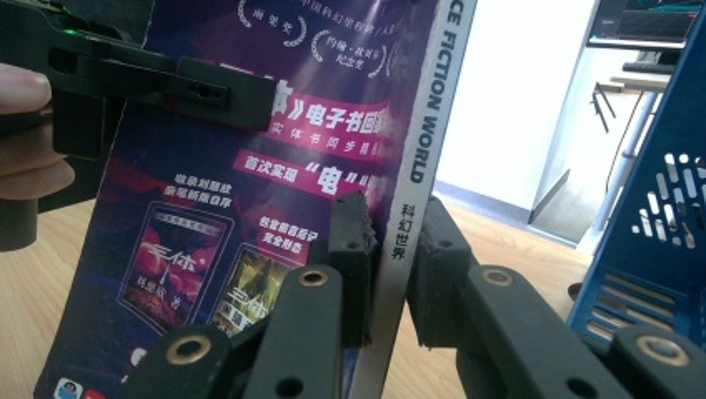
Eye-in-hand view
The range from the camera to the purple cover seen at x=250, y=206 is 16cm.
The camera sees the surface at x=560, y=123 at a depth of 159cm.
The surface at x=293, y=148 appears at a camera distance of 16cm.
